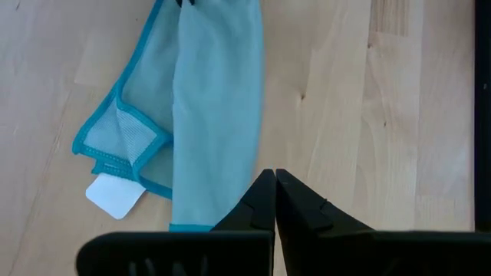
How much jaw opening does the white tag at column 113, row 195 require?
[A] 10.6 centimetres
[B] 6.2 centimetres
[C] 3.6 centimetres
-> [C]
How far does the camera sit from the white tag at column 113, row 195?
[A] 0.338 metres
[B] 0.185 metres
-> [B]
